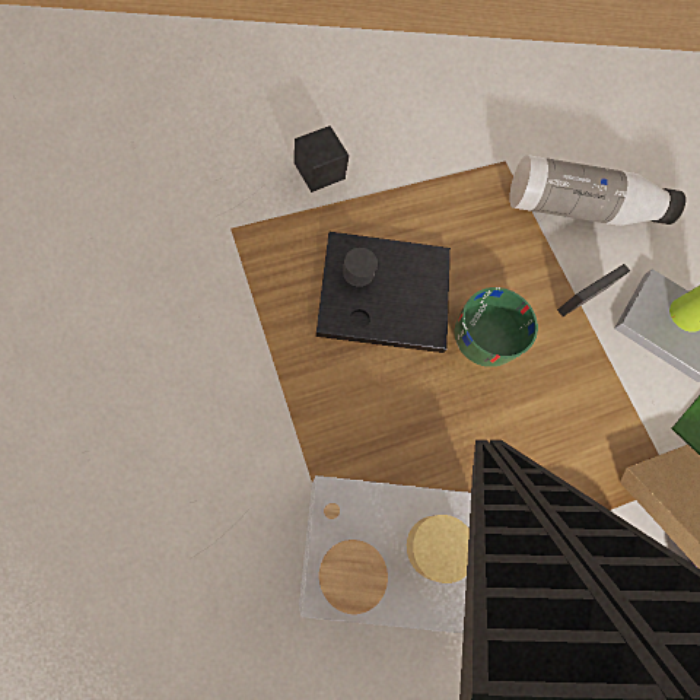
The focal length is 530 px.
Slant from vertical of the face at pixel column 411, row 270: 90 deg
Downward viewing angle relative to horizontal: 69 deg
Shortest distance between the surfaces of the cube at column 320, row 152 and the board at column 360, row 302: 5 cm
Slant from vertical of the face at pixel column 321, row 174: 1 deg
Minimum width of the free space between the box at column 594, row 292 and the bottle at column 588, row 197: 5 cm
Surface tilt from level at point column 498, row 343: 0 deg
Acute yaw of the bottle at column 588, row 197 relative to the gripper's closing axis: 7 deg
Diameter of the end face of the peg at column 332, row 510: 1 cm
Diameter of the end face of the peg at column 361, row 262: 3 cm
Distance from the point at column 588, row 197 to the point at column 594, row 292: 9 cm
